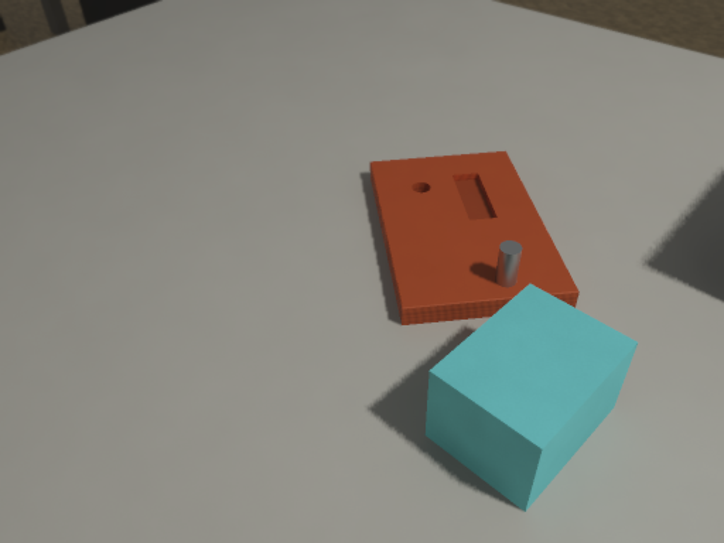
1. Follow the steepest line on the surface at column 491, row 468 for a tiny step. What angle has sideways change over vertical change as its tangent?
Roughly 0 deg
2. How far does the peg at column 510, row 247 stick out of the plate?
Roughly 1.9 cm
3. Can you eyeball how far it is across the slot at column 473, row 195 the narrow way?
Roughly 1.4 cm
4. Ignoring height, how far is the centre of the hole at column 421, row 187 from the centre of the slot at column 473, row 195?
Roughly 2.8 cm
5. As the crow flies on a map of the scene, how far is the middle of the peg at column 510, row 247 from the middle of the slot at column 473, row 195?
Roughly 6.7 cm
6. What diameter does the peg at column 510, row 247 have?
Roughly 1.0 cm
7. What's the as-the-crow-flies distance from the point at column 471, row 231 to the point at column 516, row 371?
Roughly 11.4 cm
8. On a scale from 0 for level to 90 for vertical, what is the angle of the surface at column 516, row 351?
Roughly 0 deg
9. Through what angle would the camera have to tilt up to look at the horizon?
Roughly 41 deg
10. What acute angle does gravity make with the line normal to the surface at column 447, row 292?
Roughly 0 deg
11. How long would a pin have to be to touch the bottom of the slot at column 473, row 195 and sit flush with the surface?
Roughly 0.4 cm
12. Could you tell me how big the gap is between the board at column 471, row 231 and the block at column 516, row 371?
Roughly 2.0 cm
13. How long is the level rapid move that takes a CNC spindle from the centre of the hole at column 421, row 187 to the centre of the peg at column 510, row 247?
Roughly 8.2 cm
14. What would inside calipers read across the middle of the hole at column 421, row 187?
Roughly 1.0 cm
